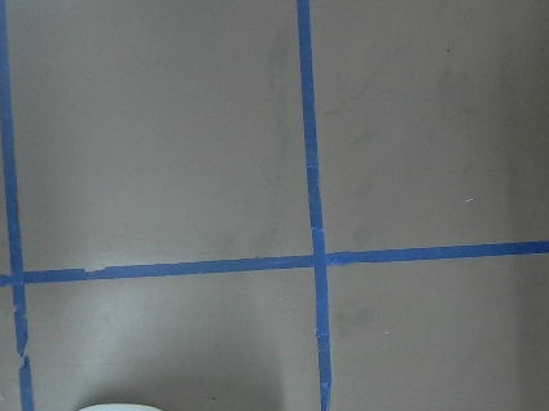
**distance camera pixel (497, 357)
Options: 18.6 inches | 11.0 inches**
18.6 inches

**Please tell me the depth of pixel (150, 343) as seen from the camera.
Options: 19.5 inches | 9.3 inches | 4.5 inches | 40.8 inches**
19.5 inches

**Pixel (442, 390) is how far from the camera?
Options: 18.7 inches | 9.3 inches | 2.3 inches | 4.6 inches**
18.7 inches

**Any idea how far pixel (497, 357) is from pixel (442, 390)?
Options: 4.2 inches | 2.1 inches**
2.1 inches

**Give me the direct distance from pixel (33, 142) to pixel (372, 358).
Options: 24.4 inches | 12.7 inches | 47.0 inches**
12.7 inches

